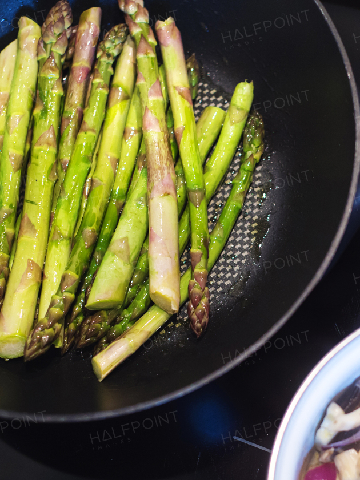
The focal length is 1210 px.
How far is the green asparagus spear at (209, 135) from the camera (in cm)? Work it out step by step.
Endpoints: (225, 111), (200, 161)
Physical size ~ 2.5 cm
Apparent size = sqrt((225 - 200)**2 + (161 - 111)**2) = 56 px
Distance = focal length * physical size / apparent size = 1210 * 2.5 / 56 = 54.0 cm
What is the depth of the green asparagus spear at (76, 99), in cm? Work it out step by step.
Endpoints: (95, 7), (52, 216)
Physical size ~ 9.7 cm
Apparent size = sqrt((95 - 52)**2 + (216 - 7)**2) = 213 px
Distance = focal length * physical size / apparent size = 1210 * 9.7 / 213 = 55.1 cm
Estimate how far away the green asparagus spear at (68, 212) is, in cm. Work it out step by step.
Endpoints: (129, 36), (37, 355)
Physical size ~ 14.6 cm
Apparent size = sqrt((129 - 37)**2 + (355 - 36)**2) = 332 px
Distance = focal length * physical size / apparent size = 1210 * 14.6 / 332 = 53.2 cm
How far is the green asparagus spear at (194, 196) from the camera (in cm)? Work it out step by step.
Endpoints: (170, 17), (204, 329)
Physical size ~ 13.9 cm
Apparent size = sqrt((204 - 170)**2 + (329 - 17)**2) = 314 px
Distance = focal length * physical size / apparent size = 1210 * 13.9 / 314 = 53.6 cm
